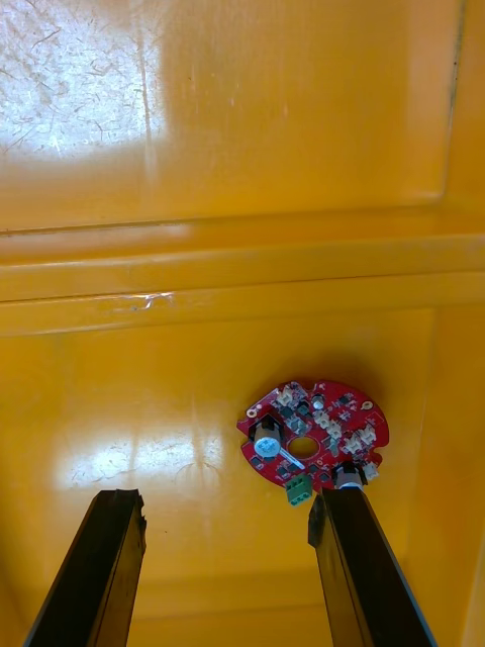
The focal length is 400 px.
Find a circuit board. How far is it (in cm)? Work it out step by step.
Location: (338, 423)
Edges: (248, 438), (388, 433)
Size in pixels = sqrt((388 - 248)^2 + (438 - 433)^2) = 140 px
True size ≈ 8.6 cm
Depth = focal length * true size / size in pixels = 400 * 8.6 / 140 = 24.6 cm
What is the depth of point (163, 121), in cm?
19.5
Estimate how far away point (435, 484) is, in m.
0.249
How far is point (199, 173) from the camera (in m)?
0.203
